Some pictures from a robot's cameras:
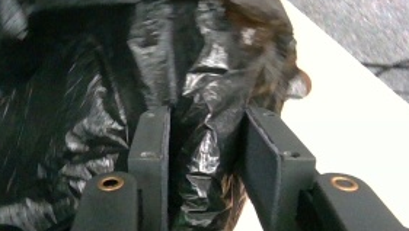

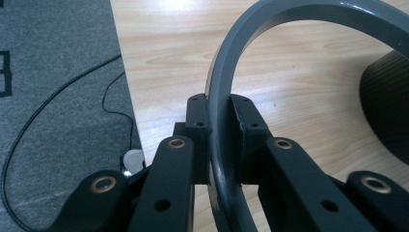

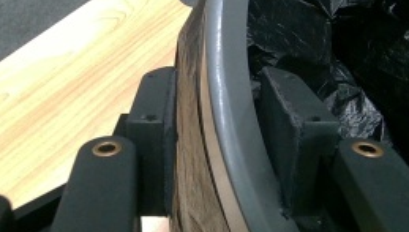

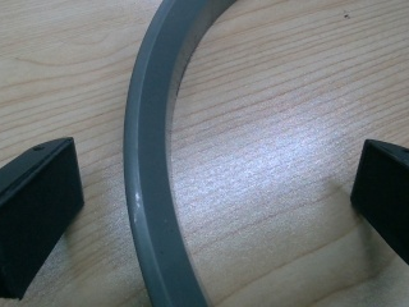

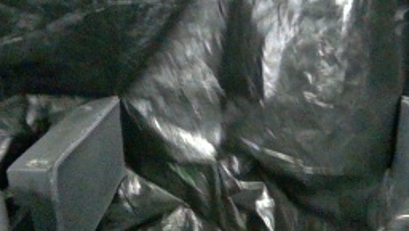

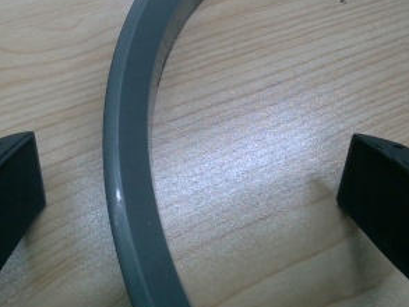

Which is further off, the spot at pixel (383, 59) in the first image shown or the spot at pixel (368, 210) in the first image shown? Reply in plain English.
Depth comparison of the spot at pixel (383, 59) in the first image shown and the spot at pixel (368, 210) in the first image shown: the farther is the spot at pixel (383, 59) in the first image shown.
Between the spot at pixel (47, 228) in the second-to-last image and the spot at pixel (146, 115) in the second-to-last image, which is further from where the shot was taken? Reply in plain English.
Of the spot at pixel (146, 115) in the second-to-last image and the spot at pixel (47, 228) in the second-to-last image, the one sitting further away is the spot at pixel (146, 115) in the second-to-last image.
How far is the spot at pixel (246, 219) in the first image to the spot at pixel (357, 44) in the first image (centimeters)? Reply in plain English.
The 3D distance between the spot at pixel (246, 219) in the first image and the spot at pixel (357, 44) in the first image comes to 105.3 cm.
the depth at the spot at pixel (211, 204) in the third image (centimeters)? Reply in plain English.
Along the camera's viewing axis, the spot at pixel (211, 204) in the third image is 8.7 cm out.
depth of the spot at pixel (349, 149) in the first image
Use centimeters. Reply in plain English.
From the lens, the spot at pixel (349, 149) in the first image is about 39.0 cm away.
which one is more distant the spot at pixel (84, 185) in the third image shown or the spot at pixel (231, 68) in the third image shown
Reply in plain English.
In terms of distance to the camera, between the spot at pixel (84, 185) in the third image shown and the spot at pixel (231, 68) in the third image shown the larger belongs to the spot at pixel (231, 68) in the third image shown.
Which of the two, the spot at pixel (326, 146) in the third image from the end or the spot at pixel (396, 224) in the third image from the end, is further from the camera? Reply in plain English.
Out of the spot at pixel (326, 146) in the third image from the end and the spot at pixel (396, 224) in the third image from the end, the one further from the camera is the spot at pixel (326, 146) in the third image from the end.
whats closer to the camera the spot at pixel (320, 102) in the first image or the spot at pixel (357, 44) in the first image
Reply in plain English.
Of the spot at pixel (320, 102) in the first image and the spot at pixel (357, 44) in the first image, the lower depth value goes to the spot at pixel (320, 102) in the first image.
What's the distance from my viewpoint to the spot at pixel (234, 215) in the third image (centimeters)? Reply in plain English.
From the lens, the spot at pixel (234, 215) in the third image is about 7.6 cm away.
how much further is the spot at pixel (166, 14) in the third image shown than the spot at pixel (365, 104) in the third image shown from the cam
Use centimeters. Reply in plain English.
The extra depth of the spot at pixel (166, 14) in the third image shown over the spot at pixel (365, 104) in the third image shown is 22.9 cm.
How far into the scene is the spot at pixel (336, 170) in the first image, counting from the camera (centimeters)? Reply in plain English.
The depth of the spot at pixel (336, 170) in the first image is 37.9 cm.
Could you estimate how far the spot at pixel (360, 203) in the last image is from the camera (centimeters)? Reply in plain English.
The depth of the spot at pixel (360, 203) in the last image is 8.4 cm.
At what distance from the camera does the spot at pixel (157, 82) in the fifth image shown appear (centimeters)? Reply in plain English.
The z-distance from the camera to the spot at pixel (157, 82) in the fifth image shown is 9.6 cm.
